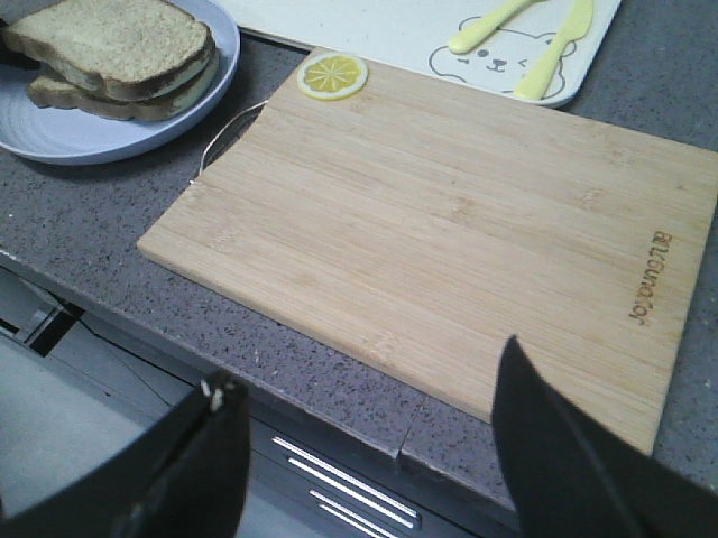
range to the bread slice at (120, 49) from gripper tips	0.42 m
fingertip-to-wooden cutting board at (420, 219) distance	0.26 m
